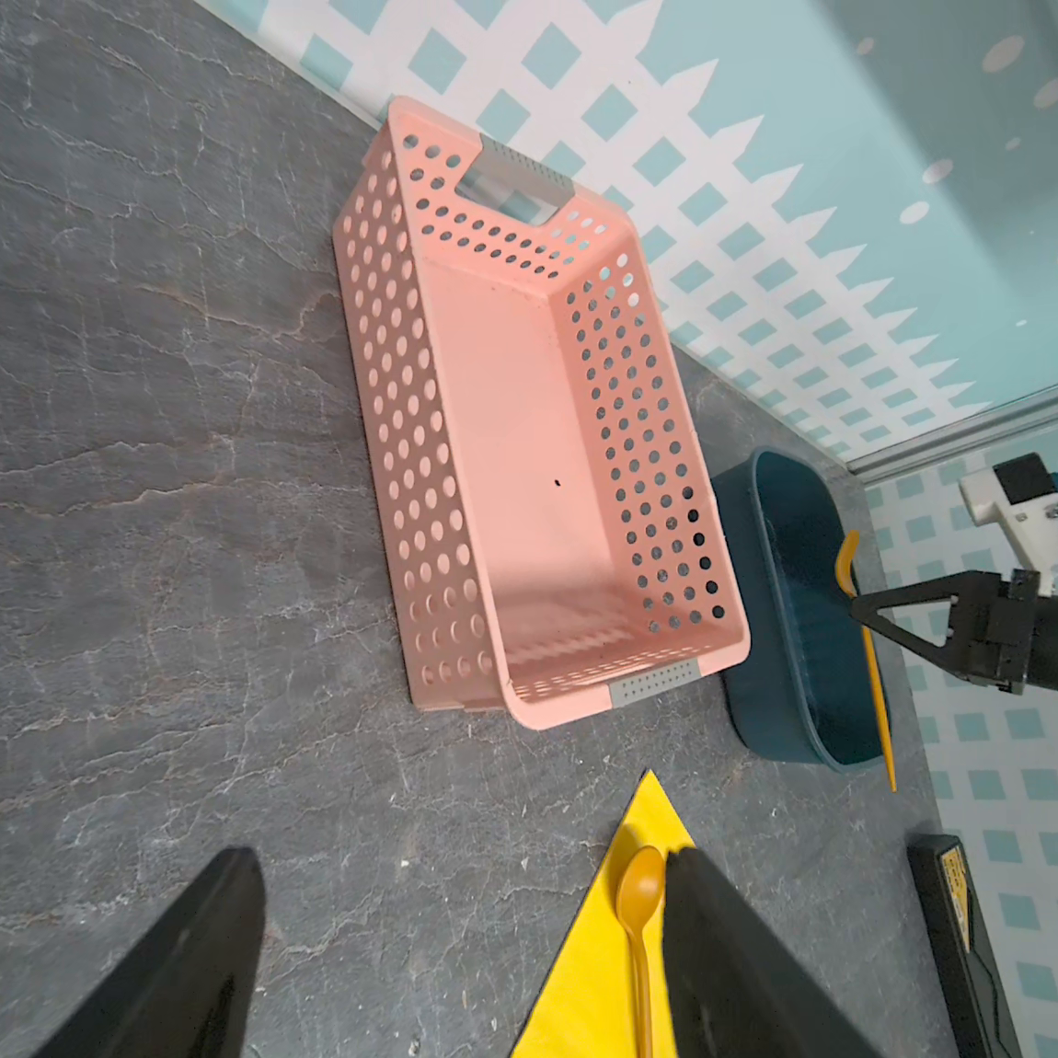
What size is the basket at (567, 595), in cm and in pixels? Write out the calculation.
Real span ≈ 29.8 cm
Opposite edges: (487, 138), (588, 714)
Apparent span = √((588 - 487)² + (714 - 138)²) = 585 px
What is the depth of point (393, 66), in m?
0.427
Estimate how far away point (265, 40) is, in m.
0.410
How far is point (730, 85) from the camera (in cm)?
43.9
